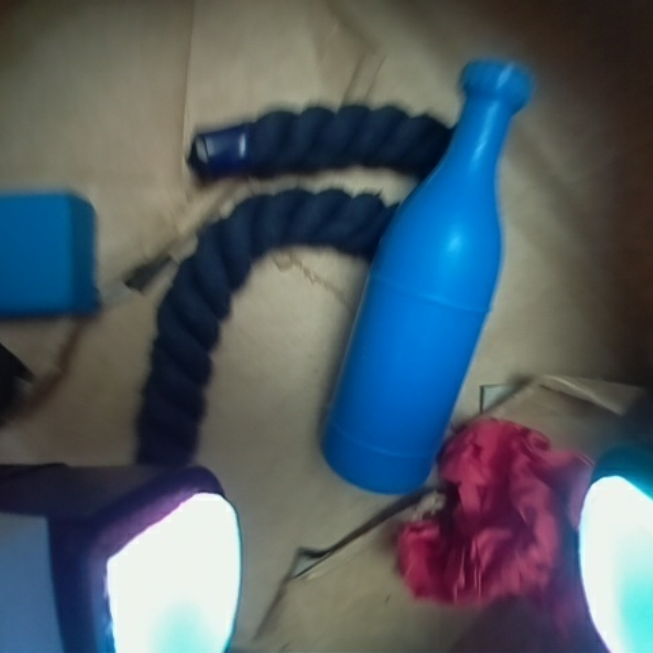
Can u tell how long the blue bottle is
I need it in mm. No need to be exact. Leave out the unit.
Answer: 113
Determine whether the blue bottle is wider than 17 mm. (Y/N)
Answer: Y
